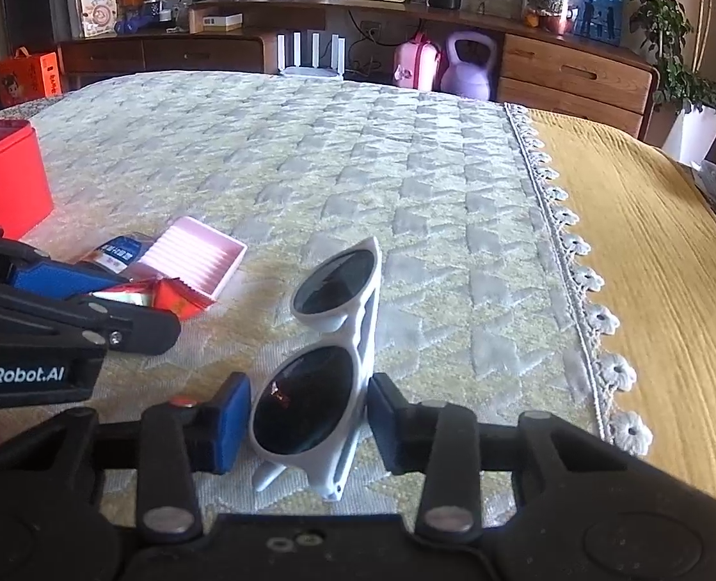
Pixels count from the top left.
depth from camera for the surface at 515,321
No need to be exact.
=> 0.21 m.
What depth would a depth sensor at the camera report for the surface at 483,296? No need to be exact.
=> 0.23 m.
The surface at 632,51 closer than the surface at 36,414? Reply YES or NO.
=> NO.
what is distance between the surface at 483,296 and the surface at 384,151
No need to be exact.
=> 0.17 m.
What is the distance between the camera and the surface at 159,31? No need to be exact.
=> 1.62 m.
